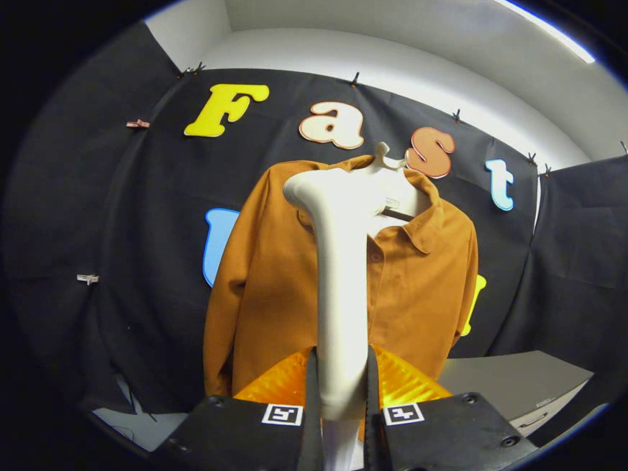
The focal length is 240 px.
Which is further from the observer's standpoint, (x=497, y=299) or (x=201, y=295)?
(x=497, y=299)

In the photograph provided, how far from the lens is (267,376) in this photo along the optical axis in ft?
0.307

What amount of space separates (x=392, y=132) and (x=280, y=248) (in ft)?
2.449

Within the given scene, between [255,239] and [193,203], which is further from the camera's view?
[193,203]

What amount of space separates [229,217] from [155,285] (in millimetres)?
385

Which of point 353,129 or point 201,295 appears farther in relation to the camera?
point 353,129

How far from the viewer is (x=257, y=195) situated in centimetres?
35.3

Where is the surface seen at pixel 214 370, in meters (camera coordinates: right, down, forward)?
(-0.170, 0.242, 0.295)

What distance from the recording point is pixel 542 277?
66.0 cm

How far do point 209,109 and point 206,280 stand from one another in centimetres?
73.3

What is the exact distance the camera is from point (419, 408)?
0.054 metres

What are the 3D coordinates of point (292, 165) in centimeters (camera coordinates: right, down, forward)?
(-3.9, -13.5, 37.9)

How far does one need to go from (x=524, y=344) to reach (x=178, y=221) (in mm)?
1502

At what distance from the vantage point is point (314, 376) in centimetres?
9.5

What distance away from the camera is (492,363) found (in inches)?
14.86

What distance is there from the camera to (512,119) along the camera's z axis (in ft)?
2.916

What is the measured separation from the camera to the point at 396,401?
0.067 meters

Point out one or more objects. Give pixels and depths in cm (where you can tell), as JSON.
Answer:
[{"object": "hanger", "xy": [383, 156]}, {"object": "white steamer", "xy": [339, 280], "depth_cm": 12.3}, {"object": "brown shirt", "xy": [414, 280], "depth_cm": 32.5}, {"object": "grey table", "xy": [512, 385], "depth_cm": 25.4}]
